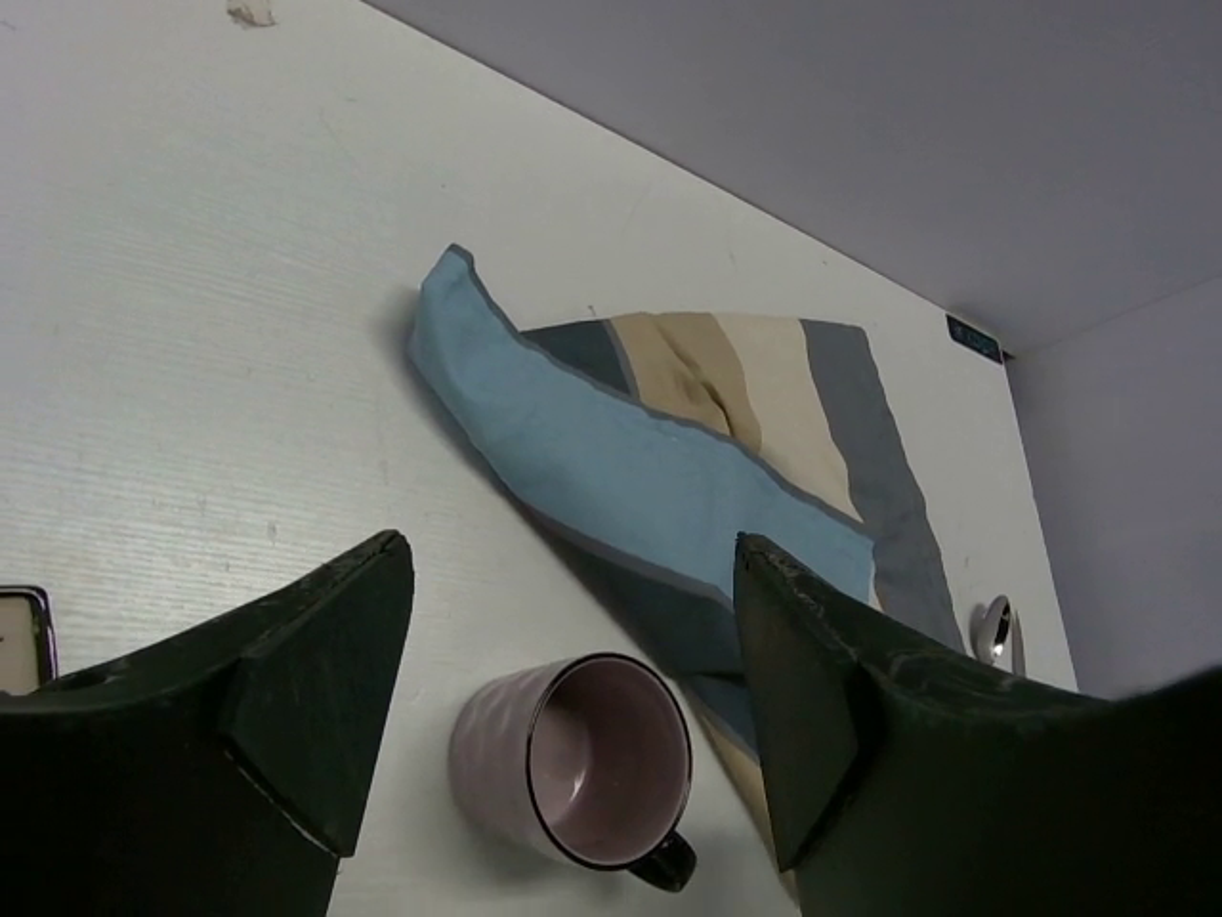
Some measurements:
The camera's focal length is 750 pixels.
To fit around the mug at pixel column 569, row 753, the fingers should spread 11.6 cm.
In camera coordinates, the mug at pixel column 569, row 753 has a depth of 40.4 cm.
